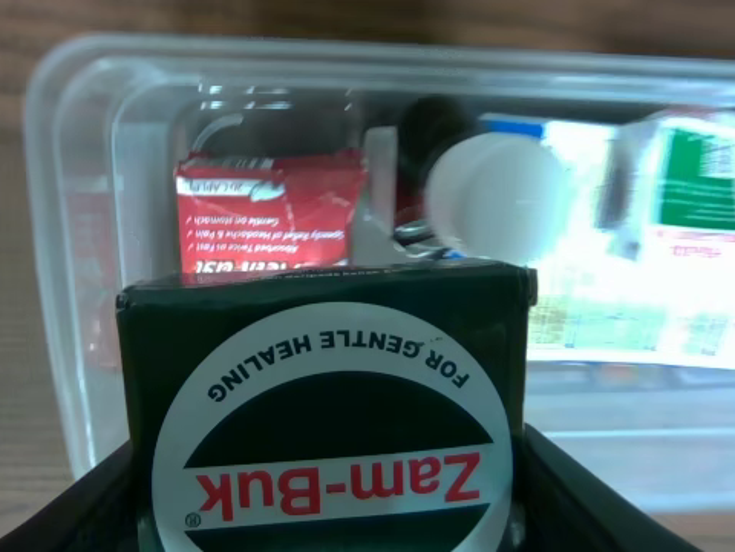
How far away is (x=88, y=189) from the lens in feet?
0.662

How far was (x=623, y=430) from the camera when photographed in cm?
28.2

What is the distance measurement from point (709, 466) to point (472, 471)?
294mm

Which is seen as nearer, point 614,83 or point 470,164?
point 470,164

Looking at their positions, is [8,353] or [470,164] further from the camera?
[8,353]

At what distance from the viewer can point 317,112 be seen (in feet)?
0.681

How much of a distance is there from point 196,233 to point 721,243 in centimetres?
18.7

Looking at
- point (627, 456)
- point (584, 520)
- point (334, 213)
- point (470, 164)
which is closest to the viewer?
point (584, 520)

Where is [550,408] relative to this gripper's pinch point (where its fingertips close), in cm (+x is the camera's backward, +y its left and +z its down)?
(-17.5, -10.5, 3.6)

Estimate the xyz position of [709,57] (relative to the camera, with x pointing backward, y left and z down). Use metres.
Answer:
(-0.227, -0.147, -0.094)

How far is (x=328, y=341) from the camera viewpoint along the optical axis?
73mm

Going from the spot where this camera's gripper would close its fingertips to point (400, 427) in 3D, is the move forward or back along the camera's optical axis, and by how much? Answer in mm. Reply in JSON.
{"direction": "back", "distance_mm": 19}

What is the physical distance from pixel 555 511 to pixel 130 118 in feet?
0.661

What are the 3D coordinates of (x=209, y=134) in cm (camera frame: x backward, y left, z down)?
(-20.3, 6.7, -5.9)

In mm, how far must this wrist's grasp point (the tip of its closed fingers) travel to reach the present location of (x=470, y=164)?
70

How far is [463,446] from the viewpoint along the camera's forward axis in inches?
3.06

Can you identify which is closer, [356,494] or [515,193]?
[356,494]

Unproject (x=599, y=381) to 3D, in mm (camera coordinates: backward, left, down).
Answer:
(-270, -120, 55)

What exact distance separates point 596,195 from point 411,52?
9.3 cm

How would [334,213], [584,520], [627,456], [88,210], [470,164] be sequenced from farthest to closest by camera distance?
[627,456]
[88,210]
[334,213]
[470,164]
[584,520]

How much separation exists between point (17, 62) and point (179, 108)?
6.5 centimetres

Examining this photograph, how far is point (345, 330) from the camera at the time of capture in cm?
7.4

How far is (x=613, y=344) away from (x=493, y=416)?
174 millimetres

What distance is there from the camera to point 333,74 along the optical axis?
204 mm

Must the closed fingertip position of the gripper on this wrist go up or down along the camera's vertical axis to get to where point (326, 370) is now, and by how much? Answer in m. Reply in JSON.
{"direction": "up", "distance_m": 0.020}

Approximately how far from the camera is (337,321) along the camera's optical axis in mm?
73

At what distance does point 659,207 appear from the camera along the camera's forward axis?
0.587ft
